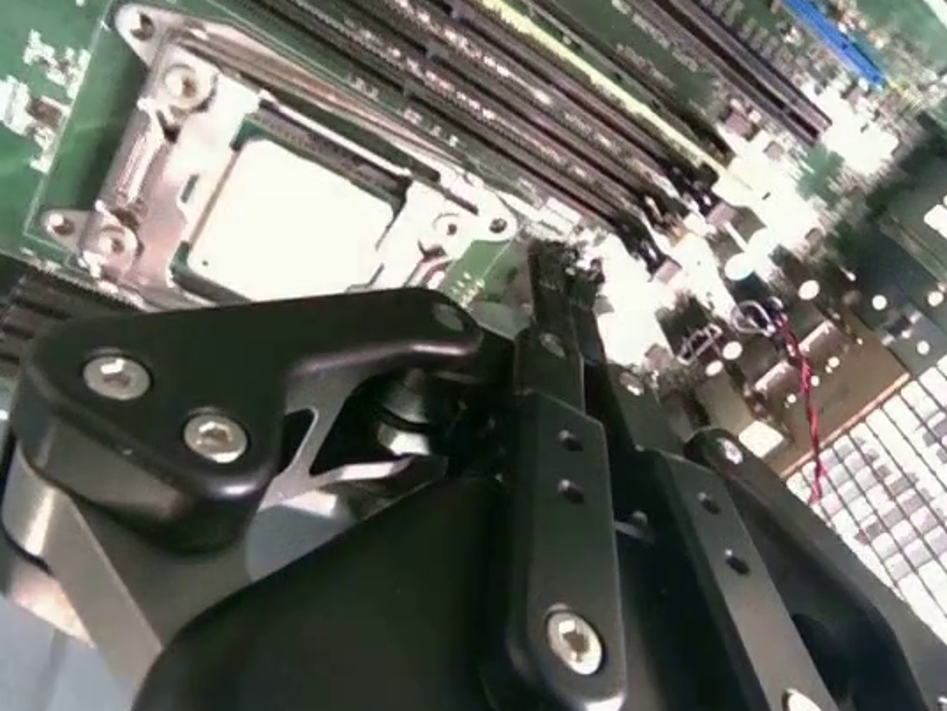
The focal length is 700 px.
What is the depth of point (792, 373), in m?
0.22
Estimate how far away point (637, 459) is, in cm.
10.3
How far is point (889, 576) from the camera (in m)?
0.18
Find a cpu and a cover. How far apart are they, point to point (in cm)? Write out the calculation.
Cpu: pixel (295, 216), depth ≈ 17.1 cm
Cover: pixel (164, 112), depth ≈ 15.4 cm
Offset in the image plane ≈ 3.2 cm
Depth offset = 17.1 − 15.4 = 1.7 cm
Distance = √(offset in the image plane² + depth offset²) = √(3.2² + 1.7²) = 3.6 cm
